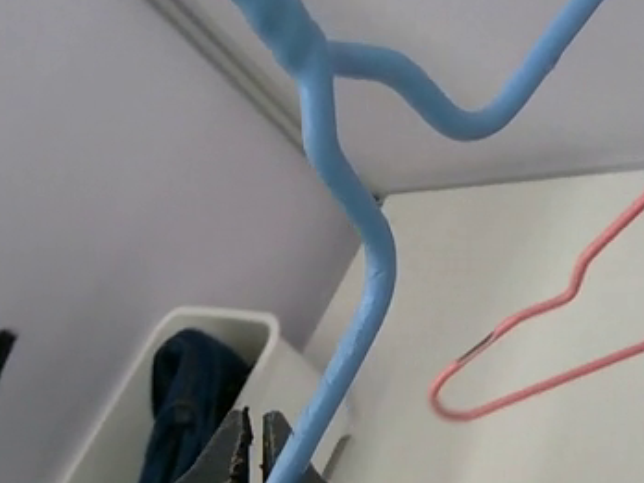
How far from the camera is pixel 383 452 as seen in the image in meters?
0.757

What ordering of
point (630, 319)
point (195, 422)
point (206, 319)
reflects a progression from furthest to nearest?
point (206, 319)
point (630, 319)
point (195, 422)

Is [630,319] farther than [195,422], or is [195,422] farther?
[630,319]

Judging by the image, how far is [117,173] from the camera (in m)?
0.895

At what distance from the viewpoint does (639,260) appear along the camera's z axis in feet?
2.312

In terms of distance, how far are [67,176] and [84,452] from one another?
333mm

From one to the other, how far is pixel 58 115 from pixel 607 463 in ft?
2.249

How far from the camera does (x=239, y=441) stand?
0.121 metres

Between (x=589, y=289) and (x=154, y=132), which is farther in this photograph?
(x=154, y=132)

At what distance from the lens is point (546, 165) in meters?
0.868

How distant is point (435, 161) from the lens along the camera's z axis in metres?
0.967

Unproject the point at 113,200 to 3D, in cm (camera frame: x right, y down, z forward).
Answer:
(-25.8, -5.0, 89.2)

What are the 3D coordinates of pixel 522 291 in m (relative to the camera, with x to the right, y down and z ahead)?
(0.210, 0.054, 0.776)

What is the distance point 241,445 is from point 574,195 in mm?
758

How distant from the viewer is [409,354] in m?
0.828

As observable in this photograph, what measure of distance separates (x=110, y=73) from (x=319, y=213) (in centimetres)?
36.1

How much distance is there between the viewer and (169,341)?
2.192ft

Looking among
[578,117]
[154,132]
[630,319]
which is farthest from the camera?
[154,132]

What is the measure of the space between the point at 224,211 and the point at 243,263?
7.6 cm

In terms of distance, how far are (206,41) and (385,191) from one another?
1.091 ft

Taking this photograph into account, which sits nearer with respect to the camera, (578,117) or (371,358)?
(578,117)

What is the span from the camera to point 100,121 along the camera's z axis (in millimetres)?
882

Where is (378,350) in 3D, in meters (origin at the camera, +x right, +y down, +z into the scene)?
(0.067, 0.131, 0.867)
